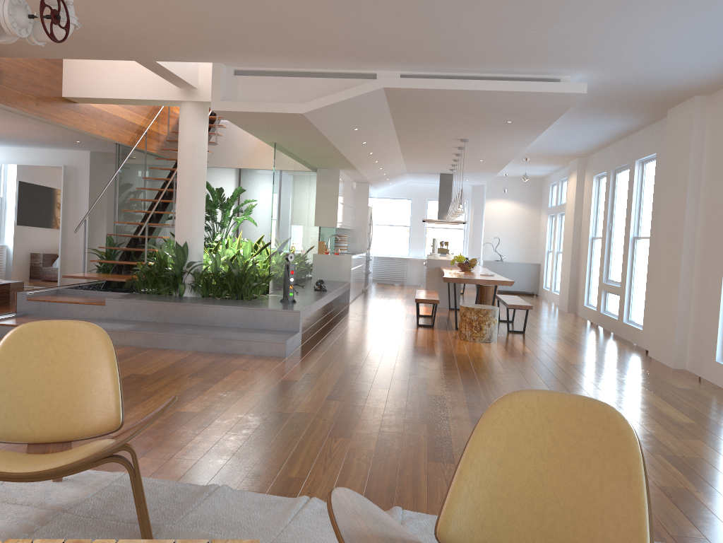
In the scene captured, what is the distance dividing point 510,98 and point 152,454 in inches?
175

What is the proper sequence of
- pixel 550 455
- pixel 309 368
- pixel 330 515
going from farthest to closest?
pixel 309 368 → pixel 550 455 → pixel 330 515

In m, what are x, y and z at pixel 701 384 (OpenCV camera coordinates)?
(3.04, 1.01, 5.59)

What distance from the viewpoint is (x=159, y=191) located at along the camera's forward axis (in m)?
8.94

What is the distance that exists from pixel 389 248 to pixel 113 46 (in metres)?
10.8

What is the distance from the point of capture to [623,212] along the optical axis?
8.84 m

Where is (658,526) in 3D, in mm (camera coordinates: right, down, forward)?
(1269, 1088, 2677)

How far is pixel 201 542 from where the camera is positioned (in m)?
1.30

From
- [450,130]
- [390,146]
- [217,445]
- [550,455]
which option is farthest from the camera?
[390,146]

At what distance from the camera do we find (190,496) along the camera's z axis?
8.91 feet

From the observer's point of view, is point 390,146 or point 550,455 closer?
point 550,455

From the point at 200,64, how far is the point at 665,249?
5456 millimetres

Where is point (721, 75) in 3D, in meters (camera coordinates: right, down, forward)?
(3.10, -1.69, 5.39)

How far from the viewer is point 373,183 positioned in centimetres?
1325

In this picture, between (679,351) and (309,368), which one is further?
(679,351)

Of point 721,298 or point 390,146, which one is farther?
point 390,146

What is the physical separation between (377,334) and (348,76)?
9.98ft

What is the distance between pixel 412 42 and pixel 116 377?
3511mm

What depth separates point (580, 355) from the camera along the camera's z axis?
22.2 feet

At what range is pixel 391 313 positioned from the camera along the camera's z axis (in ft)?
31.5

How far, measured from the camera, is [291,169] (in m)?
8.72

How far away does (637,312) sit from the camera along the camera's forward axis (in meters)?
8.02

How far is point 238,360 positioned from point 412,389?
1.67 metres
